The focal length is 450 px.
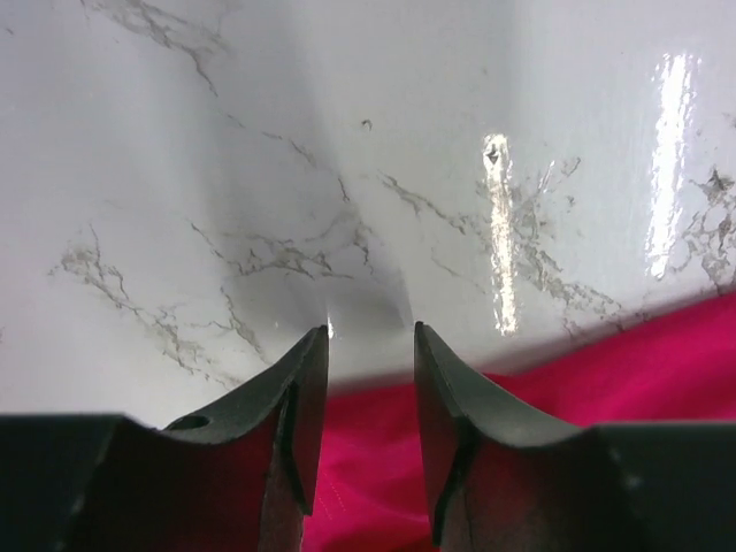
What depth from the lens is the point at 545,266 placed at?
0.502 feet

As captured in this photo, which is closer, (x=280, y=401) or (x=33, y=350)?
(x=280, y=401)

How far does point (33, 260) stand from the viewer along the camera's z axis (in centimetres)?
13.2

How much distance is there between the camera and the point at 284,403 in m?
0.086

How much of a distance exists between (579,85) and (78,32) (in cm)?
13.2

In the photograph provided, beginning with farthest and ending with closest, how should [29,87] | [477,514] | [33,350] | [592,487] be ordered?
1. [33,350]
2. [29,87]
3. [477,514]
4. [592,487]

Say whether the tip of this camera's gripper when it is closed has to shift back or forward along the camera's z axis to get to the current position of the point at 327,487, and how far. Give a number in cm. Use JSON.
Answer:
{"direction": "forward", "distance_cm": 3.0}

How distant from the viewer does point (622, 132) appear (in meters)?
0.135

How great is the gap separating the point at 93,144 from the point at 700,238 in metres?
0.194

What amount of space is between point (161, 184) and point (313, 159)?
1.71 inches

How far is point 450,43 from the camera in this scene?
119 mm

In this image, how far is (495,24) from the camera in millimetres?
118

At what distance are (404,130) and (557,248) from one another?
66 mm

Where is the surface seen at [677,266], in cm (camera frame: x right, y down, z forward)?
(10.8, -0.4, 15.9)

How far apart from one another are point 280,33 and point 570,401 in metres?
0.152

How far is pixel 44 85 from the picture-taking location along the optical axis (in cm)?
11.3

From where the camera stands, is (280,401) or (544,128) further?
(544,128)

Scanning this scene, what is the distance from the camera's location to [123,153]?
122 mm

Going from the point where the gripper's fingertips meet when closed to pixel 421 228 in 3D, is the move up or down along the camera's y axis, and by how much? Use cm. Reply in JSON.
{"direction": "up", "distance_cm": 3.4}

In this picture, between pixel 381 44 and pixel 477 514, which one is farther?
pixel 381 44

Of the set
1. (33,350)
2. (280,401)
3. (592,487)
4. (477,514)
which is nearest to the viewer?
(592,487)

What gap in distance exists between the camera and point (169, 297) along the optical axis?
14.2cm

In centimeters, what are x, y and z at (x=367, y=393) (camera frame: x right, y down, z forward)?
(-0.3, 4.3, 16.7)

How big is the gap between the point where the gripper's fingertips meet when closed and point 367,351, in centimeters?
1.3

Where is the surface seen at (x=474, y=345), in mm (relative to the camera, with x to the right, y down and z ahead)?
(36, 25, 165)

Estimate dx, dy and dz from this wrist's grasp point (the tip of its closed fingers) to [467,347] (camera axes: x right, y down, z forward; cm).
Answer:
(3.6, 0.7, 1.5)

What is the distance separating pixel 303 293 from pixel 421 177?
53 mm
